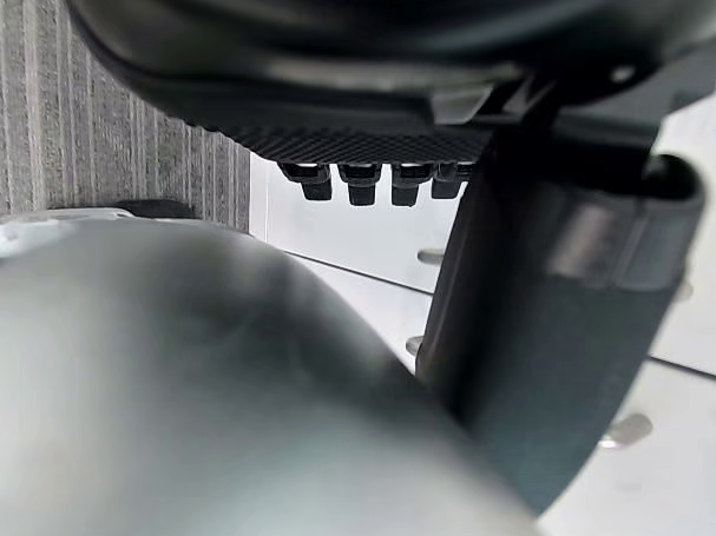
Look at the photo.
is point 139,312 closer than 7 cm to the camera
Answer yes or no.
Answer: no
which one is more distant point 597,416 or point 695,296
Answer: point 695,296
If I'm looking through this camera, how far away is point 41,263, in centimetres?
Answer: 14.5 cm
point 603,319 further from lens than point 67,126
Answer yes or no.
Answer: no
